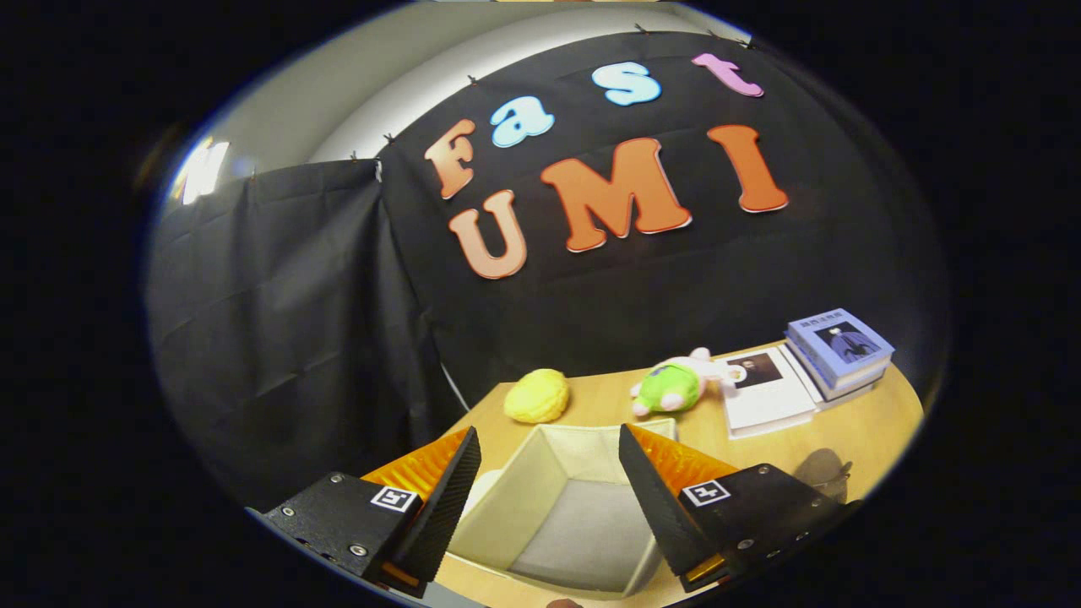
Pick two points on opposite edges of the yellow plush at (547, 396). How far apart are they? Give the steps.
Physical size ≈ 15.3 cm
Edges: (505, 396), (571, 396)
Size in pixels = 571 − 505 = 66 px
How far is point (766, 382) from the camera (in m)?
0.380
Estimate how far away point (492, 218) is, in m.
0.819
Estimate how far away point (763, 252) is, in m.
0.546
